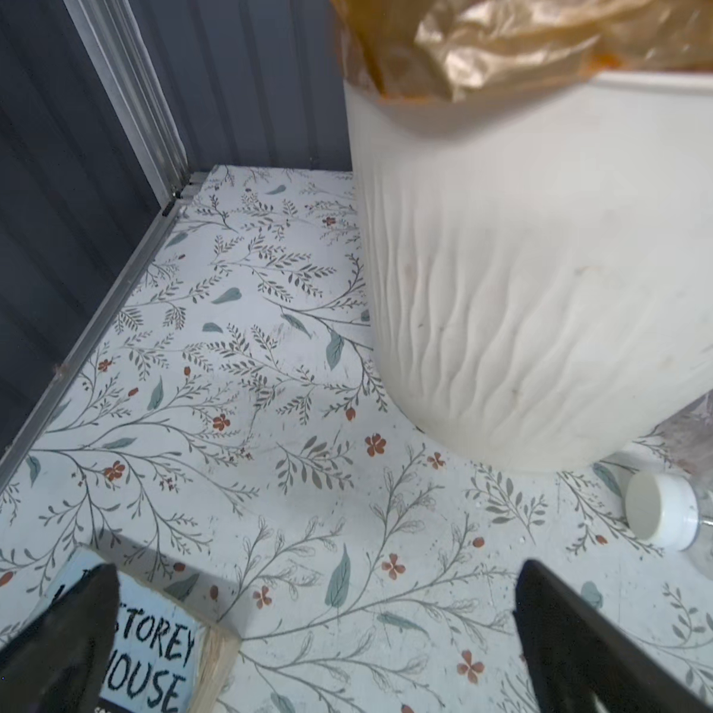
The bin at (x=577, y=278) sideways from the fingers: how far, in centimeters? 8.8 cm to the right, approximately.
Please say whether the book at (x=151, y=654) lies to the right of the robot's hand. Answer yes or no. no
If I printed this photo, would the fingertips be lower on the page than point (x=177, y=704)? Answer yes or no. No.
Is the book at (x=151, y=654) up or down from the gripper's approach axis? Shift down.
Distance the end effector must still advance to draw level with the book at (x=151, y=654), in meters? Estimated 0.068 m.
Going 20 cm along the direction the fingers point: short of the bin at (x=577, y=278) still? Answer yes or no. no
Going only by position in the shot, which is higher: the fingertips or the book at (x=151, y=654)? The fingertips are higher in the shot.
